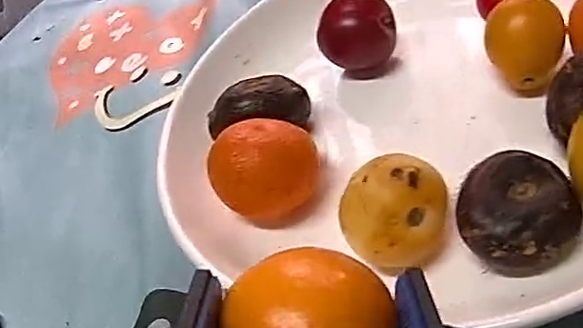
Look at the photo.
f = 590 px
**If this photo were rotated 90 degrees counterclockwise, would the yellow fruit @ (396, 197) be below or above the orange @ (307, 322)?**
Above.

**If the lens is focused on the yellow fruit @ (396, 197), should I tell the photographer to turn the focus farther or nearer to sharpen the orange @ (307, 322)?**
Nearer.

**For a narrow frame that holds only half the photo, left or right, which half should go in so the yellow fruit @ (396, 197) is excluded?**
Left.

